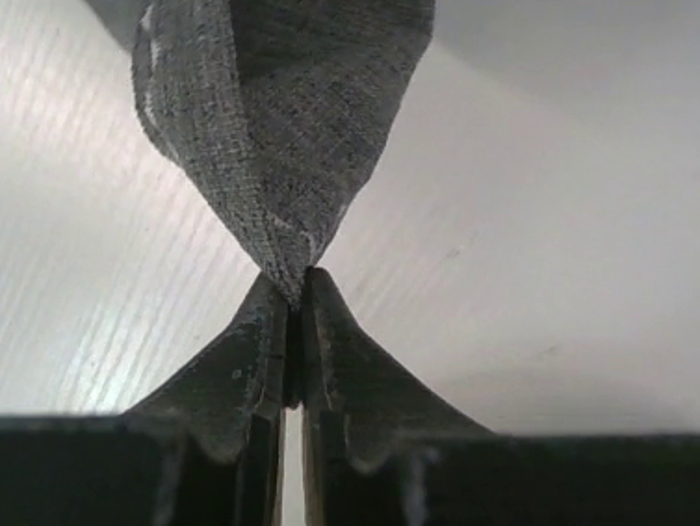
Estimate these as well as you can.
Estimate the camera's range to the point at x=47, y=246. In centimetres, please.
Approximately 26.3cm.

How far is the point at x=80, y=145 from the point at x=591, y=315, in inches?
Roughly 7.0in in a straight line.

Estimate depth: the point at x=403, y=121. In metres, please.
Around 0.218m.

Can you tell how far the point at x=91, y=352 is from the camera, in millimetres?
Around 282mm.

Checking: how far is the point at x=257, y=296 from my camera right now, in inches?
Maybe 4.9in.

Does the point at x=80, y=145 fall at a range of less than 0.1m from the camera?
No

